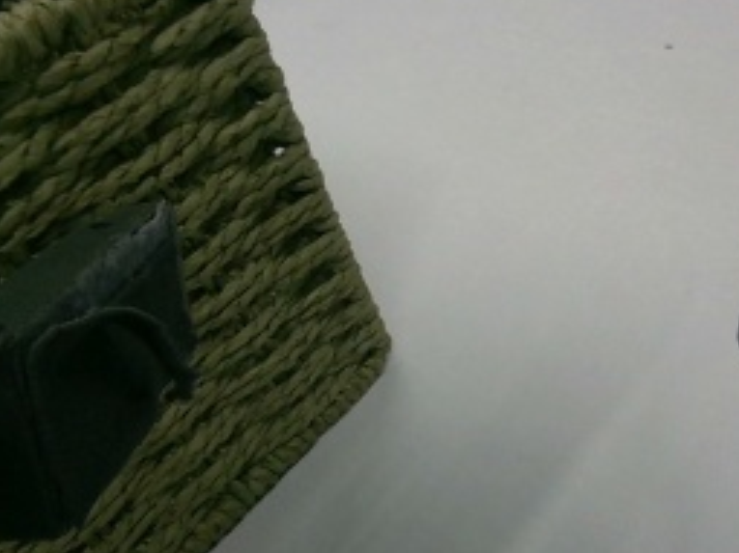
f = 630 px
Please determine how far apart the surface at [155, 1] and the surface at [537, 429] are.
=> 4.9 inches
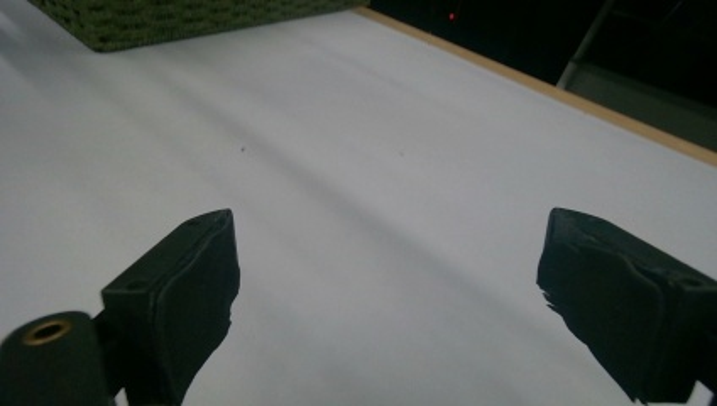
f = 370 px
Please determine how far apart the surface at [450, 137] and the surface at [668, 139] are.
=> 11.5 inches
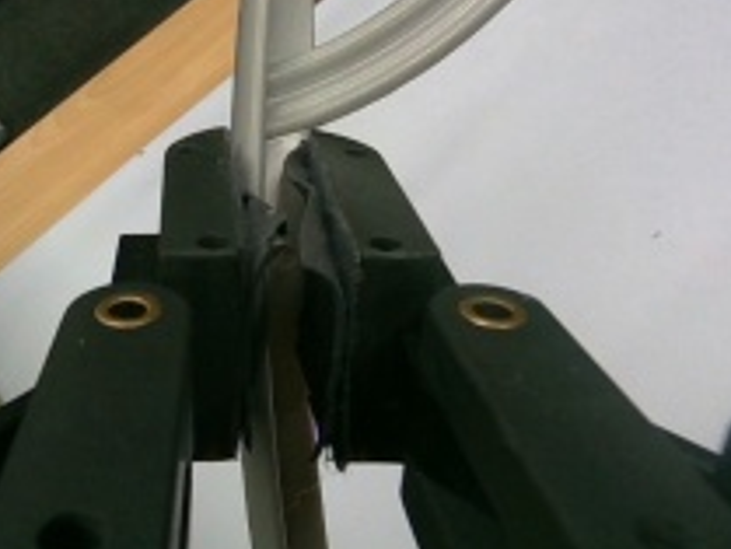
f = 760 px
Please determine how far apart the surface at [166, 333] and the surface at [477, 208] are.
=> 12.1 inches
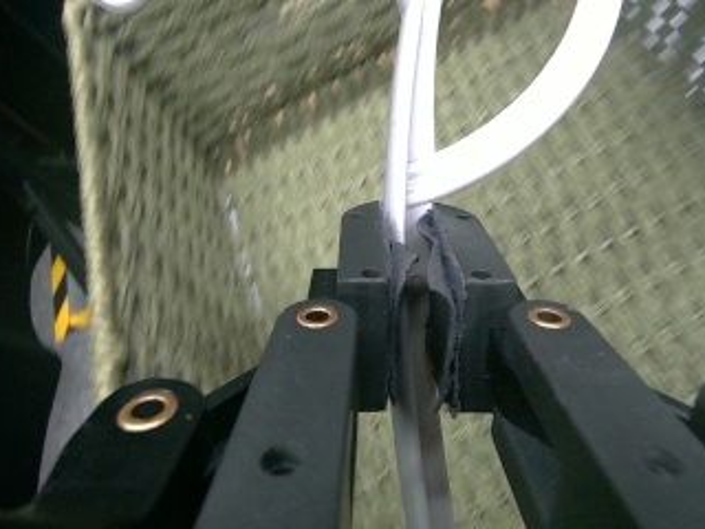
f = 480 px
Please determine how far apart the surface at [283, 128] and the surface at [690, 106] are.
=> 9.0 inches
